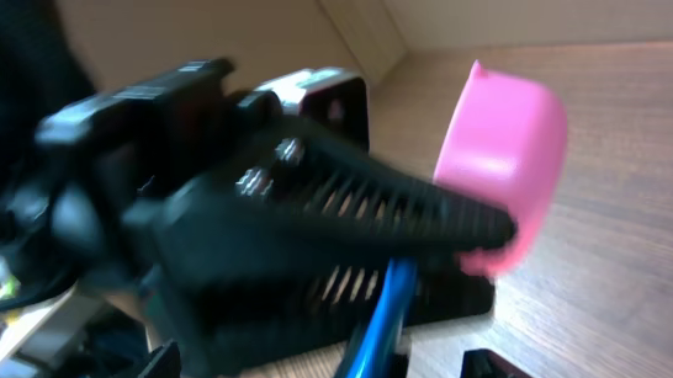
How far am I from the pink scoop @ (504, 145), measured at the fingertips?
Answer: It measures 7.7cm.
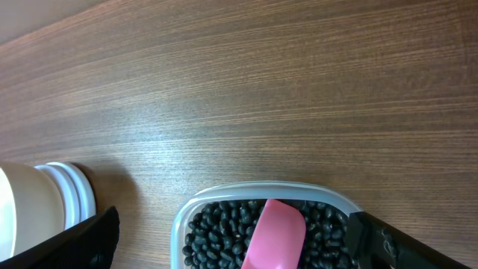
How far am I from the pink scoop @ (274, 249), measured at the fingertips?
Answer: It measures 9.0cm.
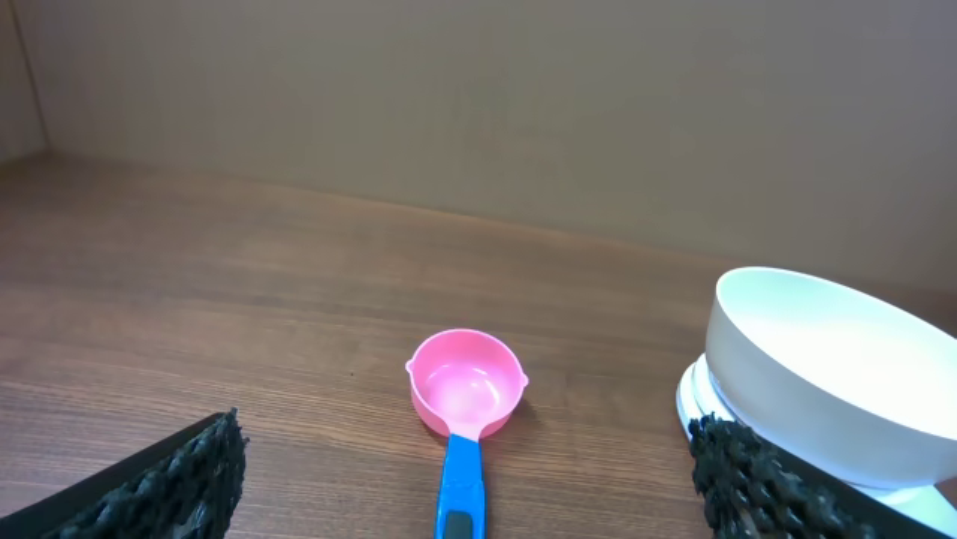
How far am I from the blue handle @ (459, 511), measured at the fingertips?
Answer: It measures 17.7cm.
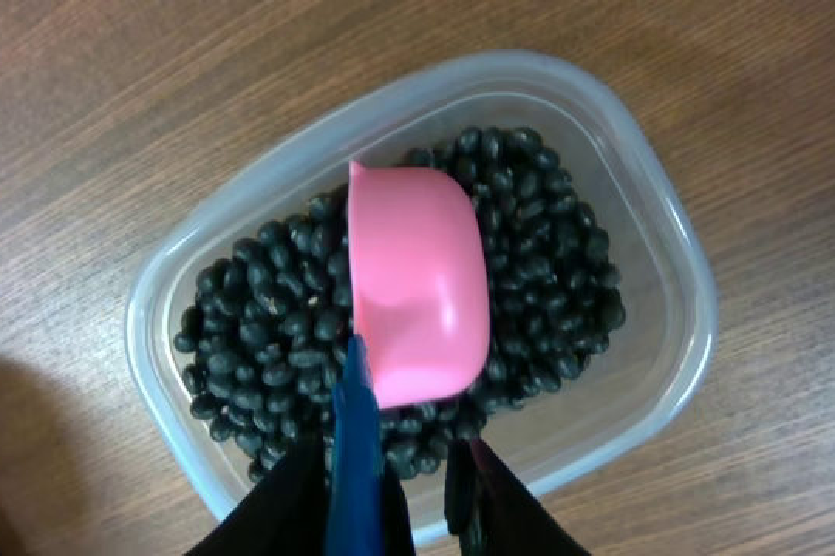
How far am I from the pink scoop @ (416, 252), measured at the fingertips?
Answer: It measures 5.3cm.
